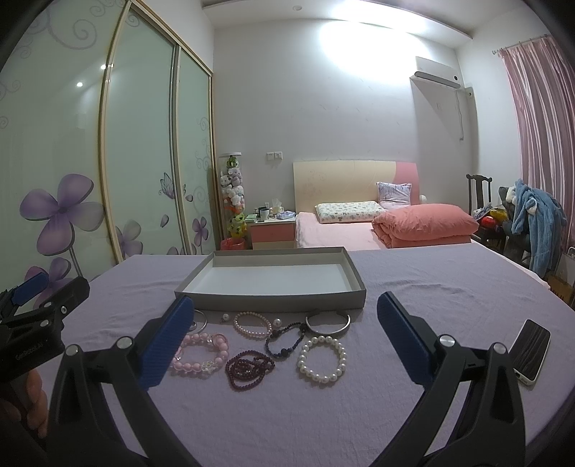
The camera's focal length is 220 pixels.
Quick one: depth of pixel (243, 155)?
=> 2.26 meters
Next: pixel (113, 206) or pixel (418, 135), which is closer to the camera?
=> pixel (113, 206)
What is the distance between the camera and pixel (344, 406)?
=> 0.16 meters
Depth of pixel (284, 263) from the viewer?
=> 0.51 meters
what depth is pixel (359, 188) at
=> 2.24 meters
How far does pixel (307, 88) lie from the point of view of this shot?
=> 2.03 meters
